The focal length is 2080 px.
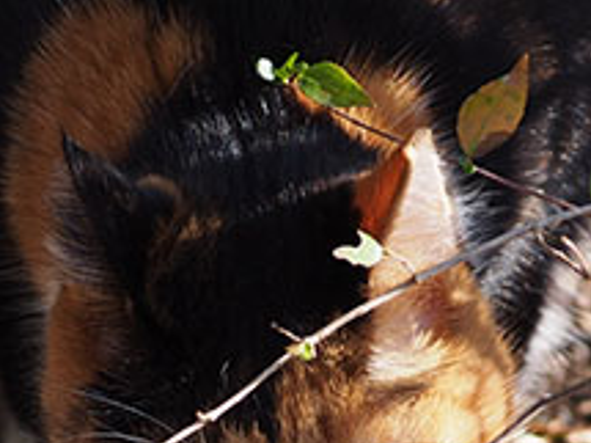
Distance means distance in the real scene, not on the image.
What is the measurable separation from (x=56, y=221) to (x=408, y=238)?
50cm

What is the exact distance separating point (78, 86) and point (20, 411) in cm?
59

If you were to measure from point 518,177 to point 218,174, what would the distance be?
0.57 meters

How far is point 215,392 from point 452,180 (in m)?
0.50

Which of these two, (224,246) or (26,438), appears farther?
(26,438)

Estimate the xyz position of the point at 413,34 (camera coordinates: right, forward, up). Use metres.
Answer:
(0.18, 3.13, 0.28)

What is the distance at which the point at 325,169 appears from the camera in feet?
9.30

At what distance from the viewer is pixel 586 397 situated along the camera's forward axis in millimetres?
4197

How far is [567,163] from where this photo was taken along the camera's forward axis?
11.1 ft

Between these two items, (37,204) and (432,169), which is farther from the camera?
(37,204)

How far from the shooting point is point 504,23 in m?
3.31

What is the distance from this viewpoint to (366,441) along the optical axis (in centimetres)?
283

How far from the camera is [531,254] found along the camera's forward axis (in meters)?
3.37

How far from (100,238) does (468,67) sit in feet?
2.49

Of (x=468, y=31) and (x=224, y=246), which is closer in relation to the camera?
(x=224, y=246)

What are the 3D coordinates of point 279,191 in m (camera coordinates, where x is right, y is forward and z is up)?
(-0.02, 2.77, 0.04)

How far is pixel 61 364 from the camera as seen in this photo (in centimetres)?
296

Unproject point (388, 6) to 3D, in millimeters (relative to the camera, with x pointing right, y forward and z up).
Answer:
(139, 3126, 320)

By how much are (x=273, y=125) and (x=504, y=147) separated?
1.41 feet

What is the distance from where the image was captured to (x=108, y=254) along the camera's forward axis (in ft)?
8.88

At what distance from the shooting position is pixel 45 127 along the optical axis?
3195 millimetres
